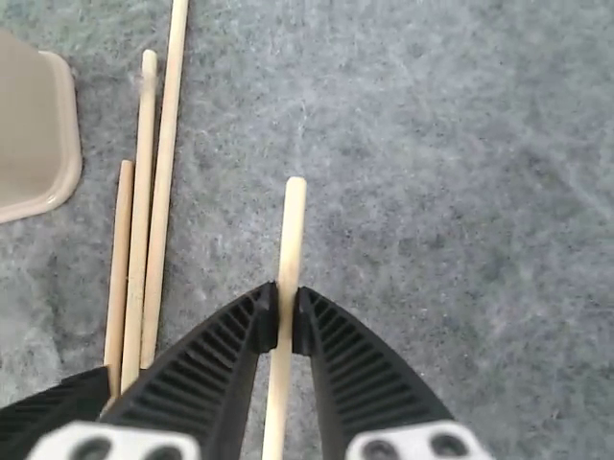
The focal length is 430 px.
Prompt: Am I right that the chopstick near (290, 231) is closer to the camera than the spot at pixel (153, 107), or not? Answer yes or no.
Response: Yes

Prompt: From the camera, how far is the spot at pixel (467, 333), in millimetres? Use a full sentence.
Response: In camera coordinates, the spot at pixel (467, 333) has a depth of 141 mm.

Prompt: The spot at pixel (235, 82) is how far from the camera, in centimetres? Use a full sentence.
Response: The spot at pixel (235, 82) is at a depth of 17.2 cm.

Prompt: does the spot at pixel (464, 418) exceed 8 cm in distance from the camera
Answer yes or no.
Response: Yes

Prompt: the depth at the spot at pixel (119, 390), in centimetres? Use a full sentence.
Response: In camera coordinates, the spot at pixel (119, 390) has a depth of 15.9 cm.

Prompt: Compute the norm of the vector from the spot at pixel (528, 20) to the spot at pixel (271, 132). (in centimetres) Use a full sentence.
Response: Measured in 3D, the distance from the spot at pixel (528, 20) to the spot at pixel (271, 132) is 9.9 cm.

